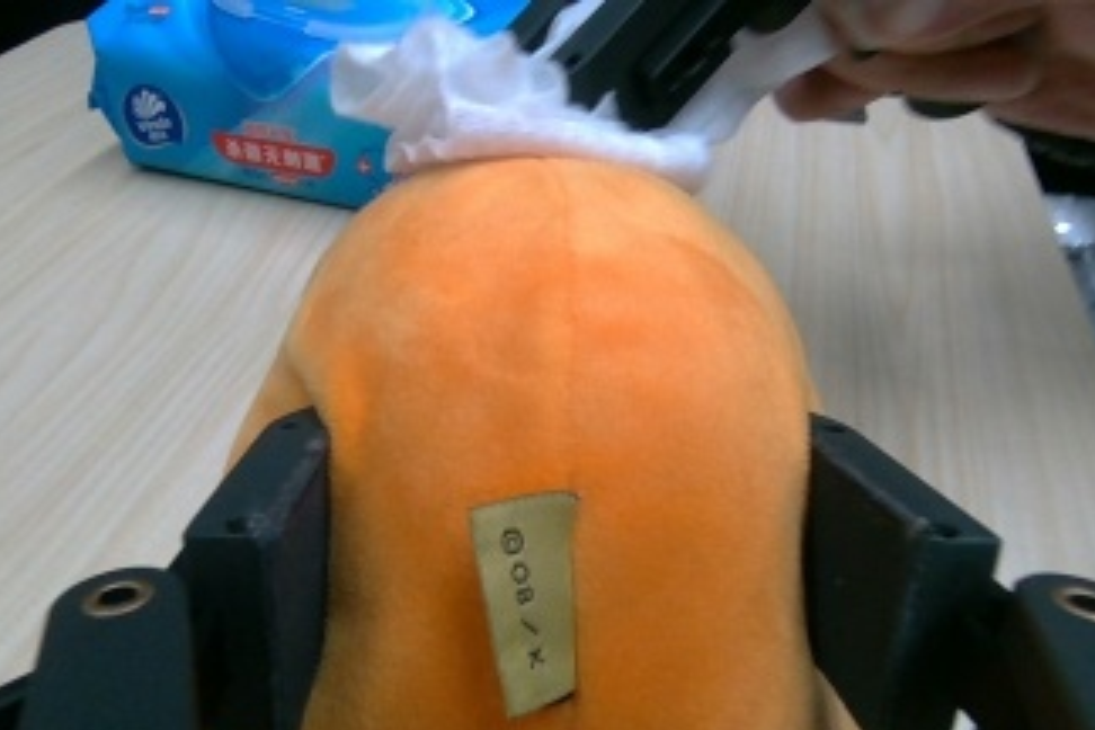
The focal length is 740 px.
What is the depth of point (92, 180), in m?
0.354
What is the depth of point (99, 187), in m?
0.349
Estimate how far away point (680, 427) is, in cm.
7.4
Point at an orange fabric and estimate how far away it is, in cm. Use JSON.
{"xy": [542, 346], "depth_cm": 7.4}
